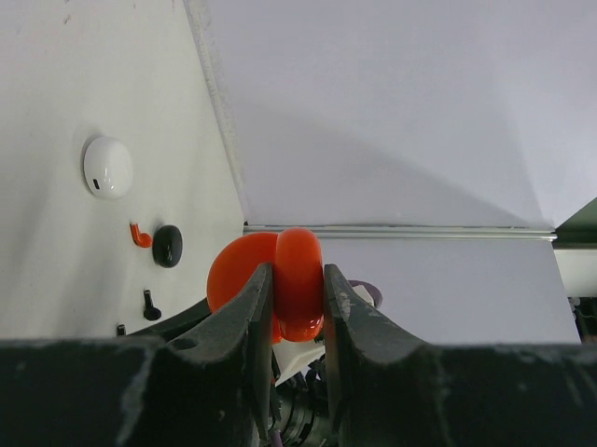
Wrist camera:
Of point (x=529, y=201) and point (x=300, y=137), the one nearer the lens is point (x=300, y=137).
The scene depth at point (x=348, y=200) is 96.5 cm.
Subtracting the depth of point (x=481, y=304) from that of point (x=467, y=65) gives -41.1 cm.
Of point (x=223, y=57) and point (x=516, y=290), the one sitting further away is point (x=516, y=290).
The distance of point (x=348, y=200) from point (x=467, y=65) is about 45.3 cm.
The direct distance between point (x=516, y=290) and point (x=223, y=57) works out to 96.2 cm.
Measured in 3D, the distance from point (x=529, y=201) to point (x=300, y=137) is 65.7 cm.
